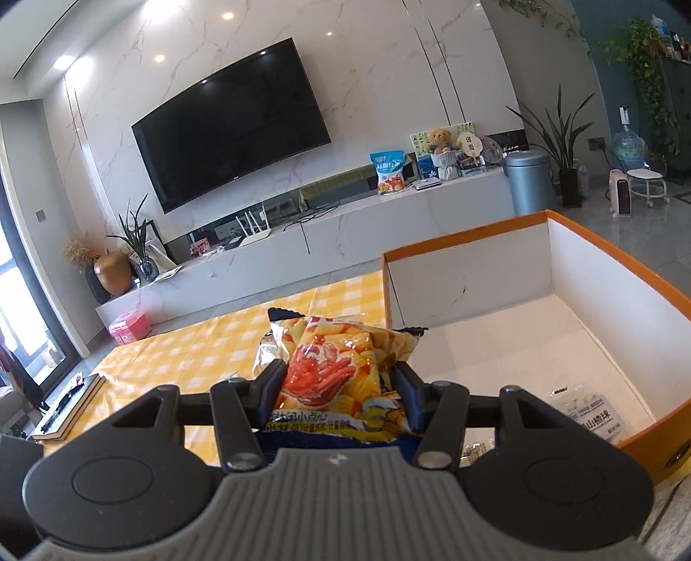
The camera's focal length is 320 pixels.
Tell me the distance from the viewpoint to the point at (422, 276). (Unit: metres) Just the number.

0.36

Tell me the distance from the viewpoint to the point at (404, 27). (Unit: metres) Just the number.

1.35

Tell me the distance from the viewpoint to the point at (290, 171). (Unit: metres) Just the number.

1.80

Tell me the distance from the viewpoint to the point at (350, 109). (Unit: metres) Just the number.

1.61

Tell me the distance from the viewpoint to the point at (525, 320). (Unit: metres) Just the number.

0.33

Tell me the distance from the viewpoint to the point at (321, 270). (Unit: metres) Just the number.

1.78

